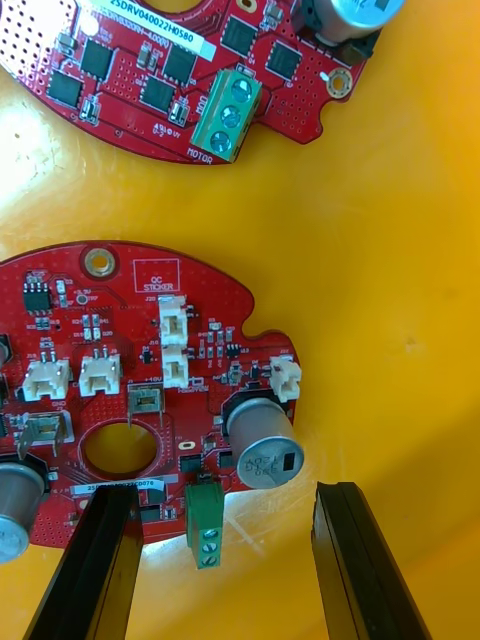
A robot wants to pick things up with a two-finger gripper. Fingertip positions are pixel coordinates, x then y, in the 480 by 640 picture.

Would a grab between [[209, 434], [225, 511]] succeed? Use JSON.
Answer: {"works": false, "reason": "misses"}

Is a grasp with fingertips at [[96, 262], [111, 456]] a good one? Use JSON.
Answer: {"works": true}

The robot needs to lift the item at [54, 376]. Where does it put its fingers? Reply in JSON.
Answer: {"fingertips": [[68, 314], [86, 422]]}

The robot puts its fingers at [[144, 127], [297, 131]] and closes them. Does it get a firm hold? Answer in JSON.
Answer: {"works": true}

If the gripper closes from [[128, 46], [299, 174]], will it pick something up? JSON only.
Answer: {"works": true}

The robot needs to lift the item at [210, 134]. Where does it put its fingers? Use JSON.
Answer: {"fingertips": [[152, 81], [283, 149]]}

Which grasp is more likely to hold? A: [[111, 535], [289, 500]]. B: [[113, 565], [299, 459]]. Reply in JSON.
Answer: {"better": "A", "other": "blocked"}

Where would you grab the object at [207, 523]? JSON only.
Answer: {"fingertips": [[145, 521], [256, 507]]}

